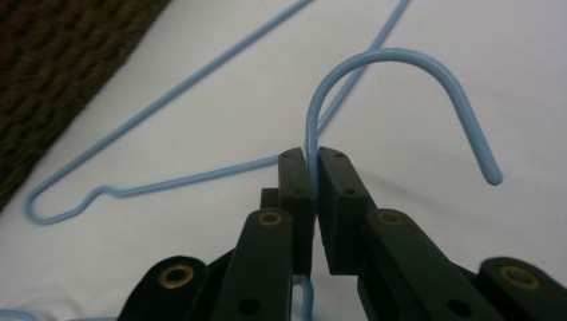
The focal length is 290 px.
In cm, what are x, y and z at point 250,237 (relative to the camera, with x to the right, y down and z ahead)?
(-0.7, 1.7, 6.4)

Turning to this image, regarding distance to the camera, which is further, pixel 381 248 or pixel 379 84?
pixel 379 84

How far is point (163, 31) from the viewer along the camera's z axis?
0.820 feet

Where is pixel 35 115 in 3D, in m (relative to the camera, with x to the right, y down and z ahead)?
(-0.188, -0.034, 0.219)

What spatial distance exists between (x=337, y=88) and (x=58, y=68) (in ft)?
0.682

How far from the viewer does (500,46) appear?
16.2 centimetres

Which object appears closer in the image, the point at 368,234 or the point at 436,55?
the point at 368,234

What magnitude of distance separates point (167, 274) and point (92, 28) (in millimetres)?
242

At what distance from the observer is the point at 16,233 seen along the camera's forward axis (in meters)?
0.219

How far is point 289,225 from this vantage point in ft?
0.219

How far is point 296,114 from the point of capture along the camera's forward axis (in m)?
0.184

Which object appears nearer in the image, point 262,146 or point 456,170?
point 456,170

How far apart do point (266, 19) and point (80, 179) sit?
0.186 meters

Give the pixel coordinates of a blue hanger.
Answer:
(393, 55)

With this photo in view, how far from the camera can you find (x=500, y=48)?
6.35 inches

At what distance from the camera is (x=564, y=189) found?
13.1 centimetres

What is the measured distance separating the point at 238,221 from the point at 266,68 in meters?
0.106

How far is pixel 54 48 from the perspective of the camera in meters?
0.210
